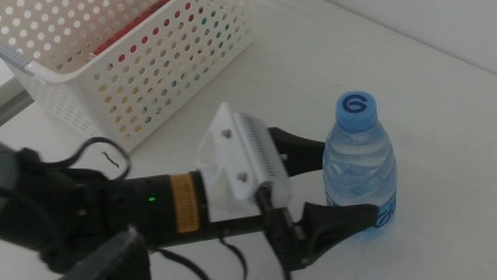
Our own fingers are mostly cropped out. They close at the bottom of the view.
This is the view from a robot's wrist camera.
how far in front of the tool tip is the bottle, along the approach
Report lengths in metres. approx. 0.331 metres
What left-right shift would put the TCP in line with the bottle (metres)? 0.044 metres right
